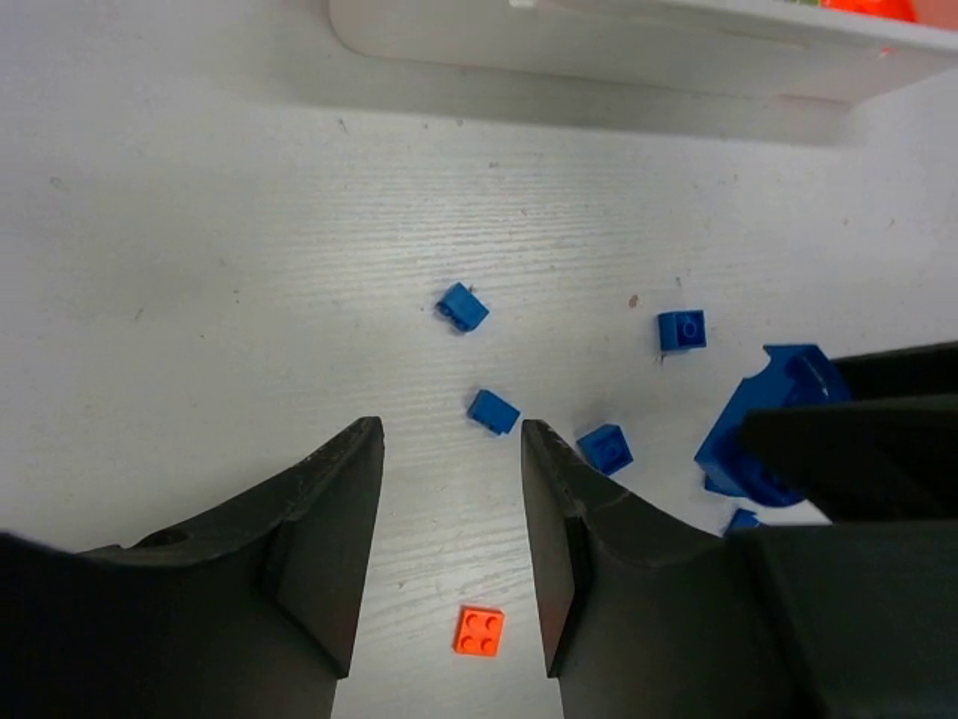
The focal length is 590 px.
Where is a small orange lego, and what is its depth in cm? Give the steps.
Pixel: (481, 625)
Edges: (475, 655), (483, 608)
Size in pixels = √((483 - 475)² + (655 - 608)²) = 48 px
Physical size ≈ 1.7 cm
Distance from the camera = focal length × physical size / size in pixels = 590 × 1.7 / 48 = 20.9 cm
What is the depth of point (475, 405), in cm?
21.3
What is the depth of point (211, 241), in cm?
18.8
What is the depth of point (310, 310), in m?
0.20
